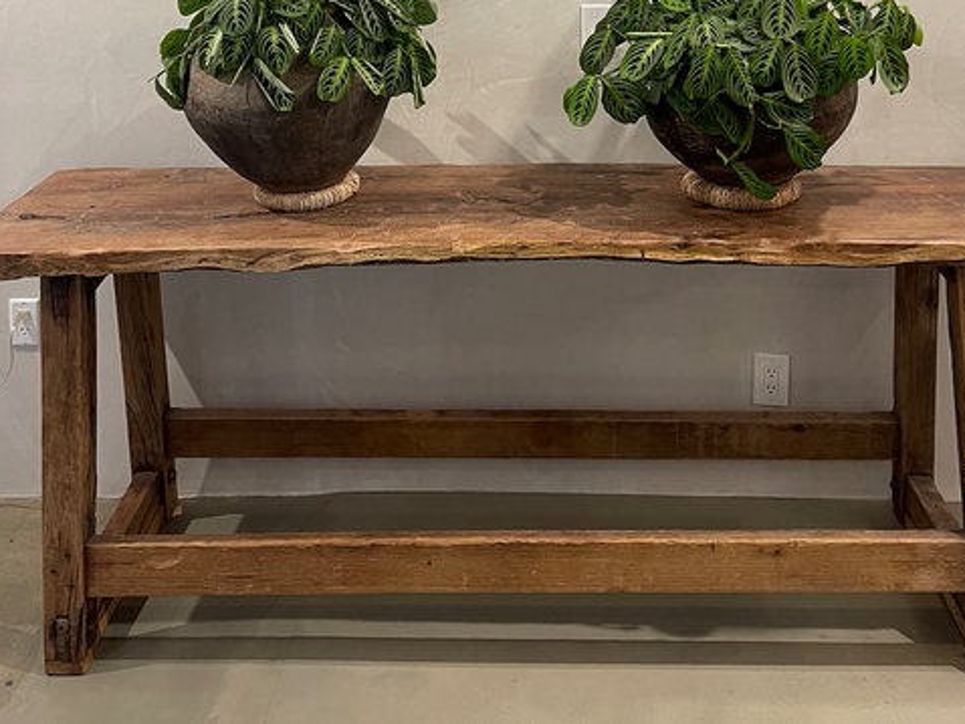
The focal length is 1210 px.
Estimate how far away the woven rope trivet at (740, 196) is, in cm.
186.1
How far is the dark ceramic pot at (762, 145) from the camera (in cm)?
180.9
